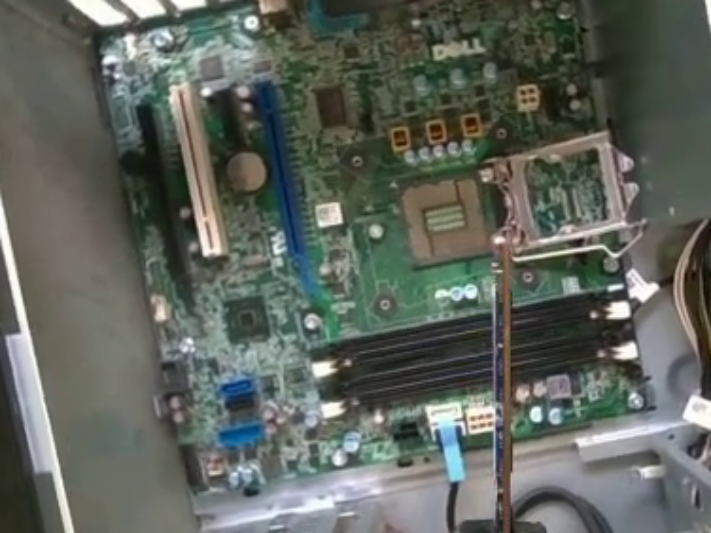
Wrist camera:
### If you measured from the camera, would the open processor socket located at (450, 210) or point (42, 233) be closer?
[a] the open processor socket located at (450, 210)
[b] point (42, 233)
b

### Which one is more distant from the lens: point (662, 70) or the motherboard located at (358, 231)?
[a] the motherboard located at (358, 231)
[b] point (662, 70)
a

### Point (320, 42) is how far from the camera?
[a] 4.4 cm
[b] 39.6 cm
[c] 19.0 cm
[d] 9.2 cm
b

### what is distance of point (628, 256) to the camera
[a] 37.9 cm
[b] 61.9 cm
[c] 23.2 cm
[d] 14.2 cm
a

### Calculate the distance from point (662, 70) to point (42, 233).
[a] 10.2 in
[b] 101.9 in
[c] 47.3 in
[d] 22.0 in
a

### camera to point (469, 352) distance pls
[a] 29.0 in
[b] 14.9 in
b

